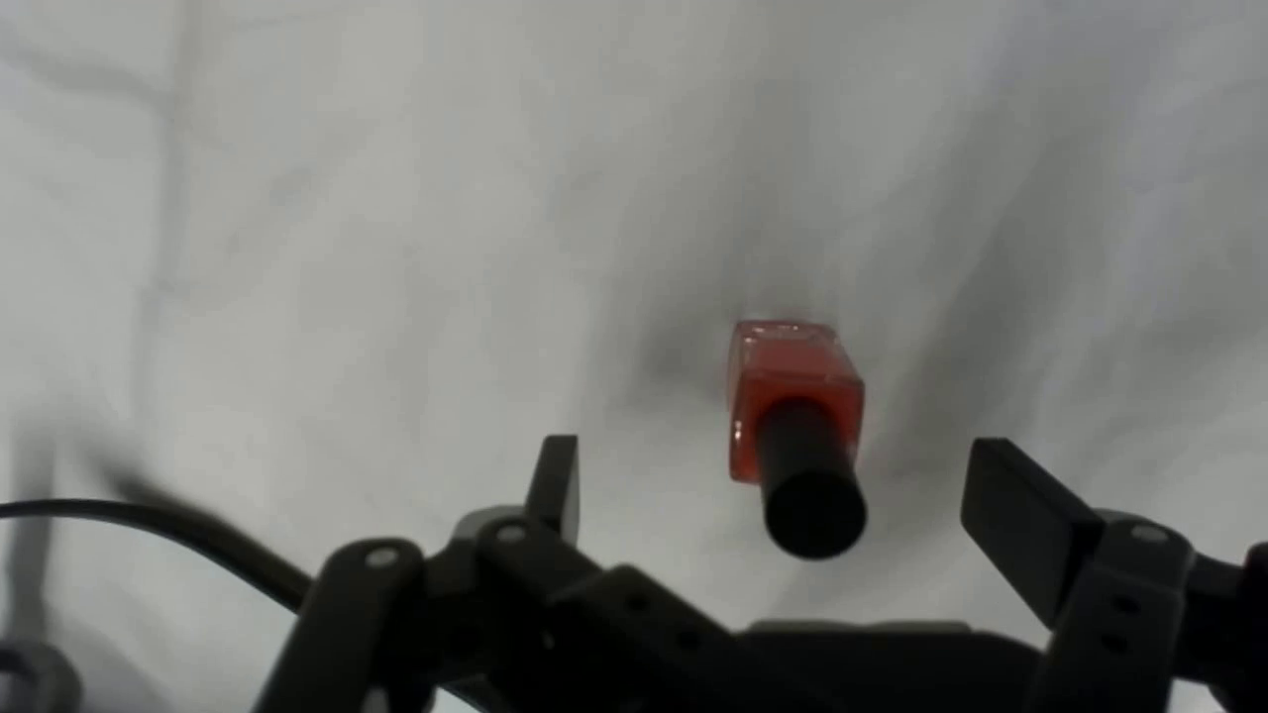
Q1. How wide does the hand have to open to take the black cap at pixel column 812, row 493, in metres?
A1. 0.017 m

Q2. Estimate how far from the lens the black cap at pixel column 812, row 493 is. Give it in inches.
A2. 4.9 in

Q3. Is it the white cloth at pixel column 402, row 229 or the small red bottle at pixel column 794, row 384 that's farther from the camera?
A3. the white cloth

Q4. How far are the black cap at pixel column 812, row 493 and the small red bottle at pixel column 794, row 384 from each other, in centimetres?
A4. 3.5 cm

